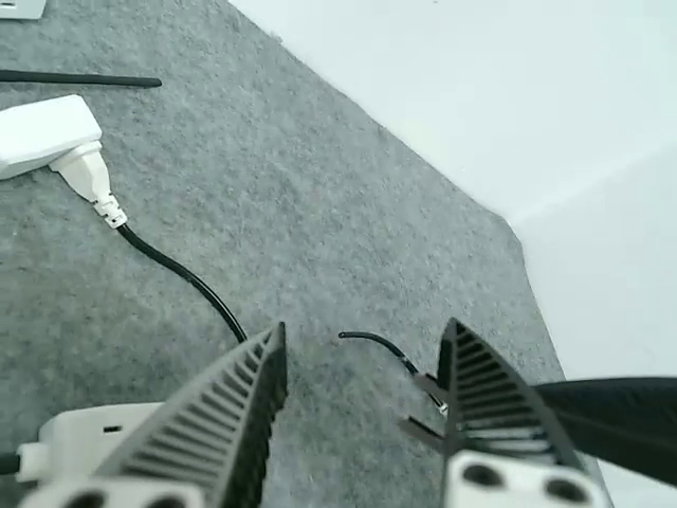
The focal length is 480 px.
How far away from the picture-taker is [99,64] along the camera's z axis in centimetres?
27.2

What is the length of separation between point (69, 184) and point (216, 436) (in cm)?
18.2

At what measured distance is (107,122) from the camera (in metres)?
0.257

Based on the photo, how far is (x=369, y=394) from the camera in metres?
0.321

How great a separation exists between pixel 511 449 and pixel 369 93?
19.59 inches

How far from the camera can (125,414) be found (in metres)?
0.178

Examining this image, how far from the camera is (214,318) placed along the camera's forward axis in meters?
0.252

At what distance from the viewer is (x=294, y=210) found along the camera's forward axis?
0.352 metres

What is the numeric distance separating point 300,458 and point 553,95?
20.92 inches

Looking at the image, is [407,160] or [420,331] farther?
[407,160]

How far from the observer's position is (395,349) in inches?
14.27

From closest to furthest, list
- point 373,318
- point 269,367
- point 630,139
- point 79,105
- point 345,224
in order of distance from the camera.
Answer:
point 269,367
point 79,105
point 373,318
point 345,224
point 630,139

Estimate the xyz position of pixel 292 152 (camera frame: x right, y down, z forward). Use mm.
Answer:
(-35, -83, 386)

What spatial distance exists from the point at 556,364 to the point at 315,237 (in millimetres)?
466

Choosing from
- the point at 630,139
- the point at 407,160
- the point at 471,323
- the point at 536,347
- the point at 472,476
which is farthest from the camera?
the point at 630,139

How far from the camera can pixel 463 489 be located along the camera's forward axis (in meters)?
0.071

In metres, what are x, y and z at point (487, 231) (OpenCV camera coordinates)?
(0.220, -0.035, 0.695)

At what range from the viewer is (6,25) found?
236mm

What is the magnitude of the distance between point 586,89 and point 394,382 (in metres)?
0.464

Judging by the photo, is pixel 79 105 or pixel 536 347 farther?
pixel 536 347

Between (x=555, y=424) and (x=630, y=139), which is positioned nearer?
(x=555, y=424)

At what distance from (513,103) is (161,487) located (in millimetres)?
605

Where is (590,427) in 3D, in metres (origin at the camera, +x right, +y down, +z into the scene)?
(0.065, 0.044, 0.122)
